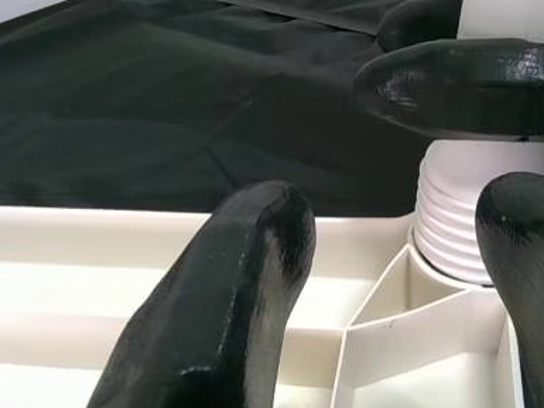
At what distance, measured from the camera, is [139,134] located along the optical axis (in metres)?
0.381

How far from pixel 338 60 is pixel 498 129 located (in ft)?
0.916

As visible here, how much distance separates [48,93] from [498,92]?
1.220 ft

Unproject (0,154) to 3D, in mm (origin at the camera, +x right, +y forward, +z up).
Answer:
(-171, 383, 32)

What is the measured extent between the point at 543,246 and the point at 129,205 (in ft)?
0.898

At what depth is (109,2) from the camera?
579 millimetres

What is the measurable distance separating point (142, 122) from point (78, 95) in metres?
0.073

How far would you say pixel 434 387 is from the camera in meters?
0.192

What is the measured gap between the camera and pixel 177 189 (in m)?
0.328

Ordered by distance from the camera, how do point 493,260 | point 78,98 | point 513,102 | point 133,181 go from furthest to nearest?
point 78,98 → point 133,181 → point 513,102 → point 493,260

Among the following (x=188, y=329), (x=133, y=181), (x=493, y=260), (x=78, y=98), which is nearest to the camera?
(x=188, y=329)

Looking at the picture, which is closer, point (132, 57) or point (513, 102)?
point (513, 102)

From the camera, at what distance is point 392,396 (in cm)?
19.3

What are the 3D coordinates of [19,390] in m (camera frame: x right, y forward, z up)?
(-0.095, 0.233, -0.070)

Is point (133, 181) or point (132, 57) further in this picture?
point (132, 57)

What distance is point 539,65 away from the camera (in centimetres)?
14.8

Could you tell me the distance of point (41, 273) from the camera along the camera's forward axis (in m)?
0.274

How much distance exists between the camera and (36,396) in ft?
0.752

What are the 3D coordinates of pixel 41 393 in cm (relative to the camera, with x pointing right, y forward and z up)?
(-8.5, 23.0, -7.0)

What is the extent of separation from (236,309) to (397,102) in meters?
0.124

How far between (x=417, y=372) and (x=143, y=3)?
48.5 centimetres

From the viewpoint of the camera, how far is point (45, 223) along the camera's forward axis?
0.896 ft

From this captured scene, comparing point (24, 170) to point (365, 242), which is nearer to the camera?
point (365, 242)
